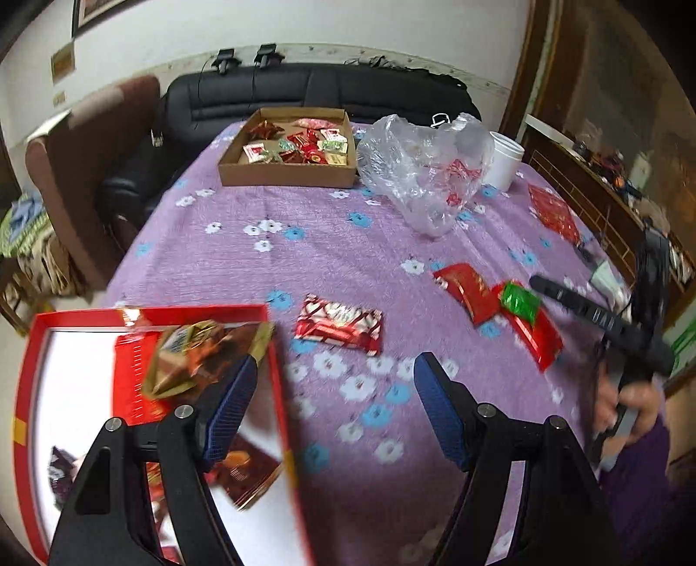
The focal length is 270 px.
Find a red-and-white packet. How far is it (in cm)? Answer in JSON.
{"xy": [339, 324], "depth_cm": 21.7}
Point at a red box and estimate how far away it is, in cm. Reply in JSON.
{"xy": [152, 311], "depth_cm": 18.1}
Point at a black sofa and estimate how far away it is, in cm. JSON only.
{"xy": [304, 93], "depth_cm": 111.0}
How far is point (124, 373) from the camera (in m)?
0.163
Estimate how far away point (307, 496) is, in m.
0.141
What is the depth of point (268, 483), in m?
0.139
